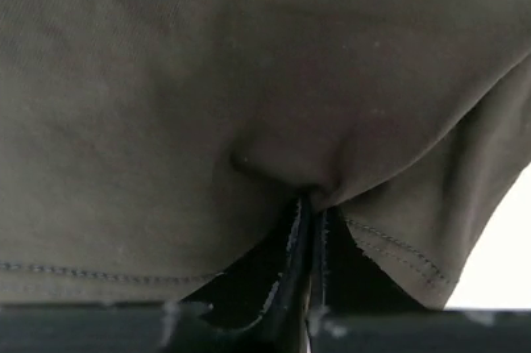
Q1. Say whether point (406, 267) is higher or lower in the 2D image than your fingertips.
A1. lower

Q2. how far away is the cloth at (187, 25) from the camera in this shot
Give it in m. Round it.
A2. 0.11 meters

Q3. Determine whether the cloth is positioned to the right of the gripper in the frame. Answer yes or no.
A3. no

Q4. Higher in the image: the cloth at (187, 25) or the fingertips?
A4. the cloth at (187, 25)

